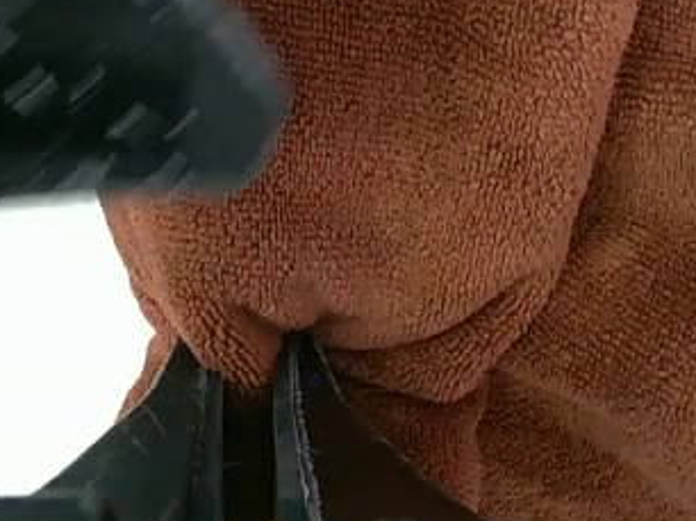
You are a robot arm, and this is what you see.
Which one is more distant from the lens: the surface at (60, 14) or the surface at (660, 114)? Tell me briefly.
The surface at (660, 114) is the more distant one.
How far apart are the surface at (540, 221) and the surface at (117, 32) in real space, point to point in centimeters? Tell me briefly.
The distance is about 6.1 centimeters.
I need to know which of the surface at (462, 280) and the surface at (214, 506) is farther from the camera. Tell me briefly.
The surface at (462, 280) sits farther back.
